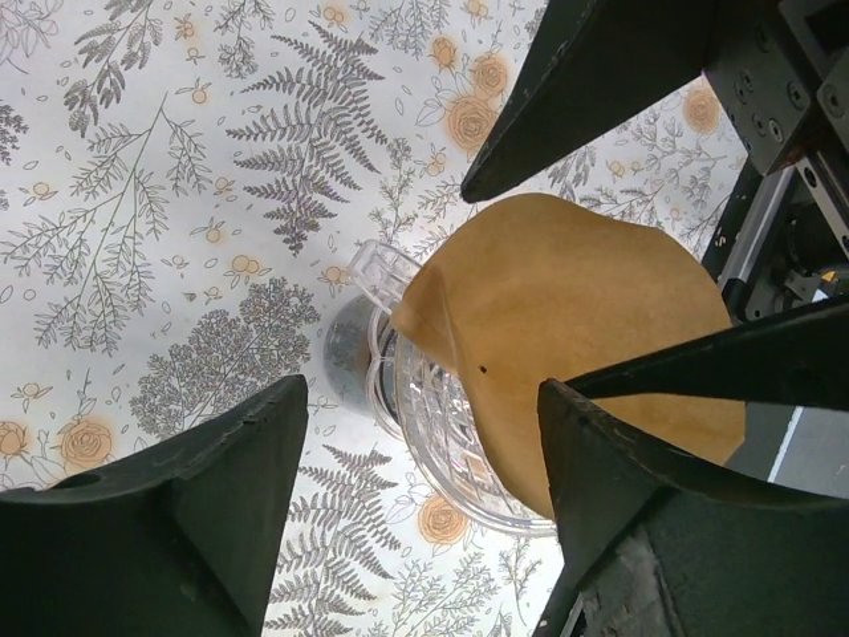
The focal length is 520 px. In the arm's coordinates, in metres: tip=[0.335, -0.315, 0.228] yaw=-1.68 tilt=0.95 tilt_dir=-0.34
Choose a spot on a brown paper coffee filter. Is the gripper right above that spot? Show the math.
Brown paper coffee filter: at (547, 288)
Spot straight below the gripper: (326, 365)
Error right in the image ≈ 0.053 m
Error up in the image ≈ 0.034 m
Image right, in the arm's axes = (cos(yaw), sin(yaw)) = (cos(-1.68), sin(-1.68)) = (-0.109, -0.994)
Image up, in the arm's axes = (-sin(yaw), cos(yaw)) = (0.994, -0.109)
Move = error right × image right + error up × image up = 0.053 × (-0.109, -0.994) + 0.034 × (0.994, -0.109) = (0.028, -0.056) m
Goal = tip + move = (0.335, -0.315) + (0.028, -0.056) = (0.363, -0.371) m
Distance to move = √(0.028² + (-0.056)²) = 0.063 m
Lined up (within 0.02 m)? 0.063 ≥ 0.02, so no
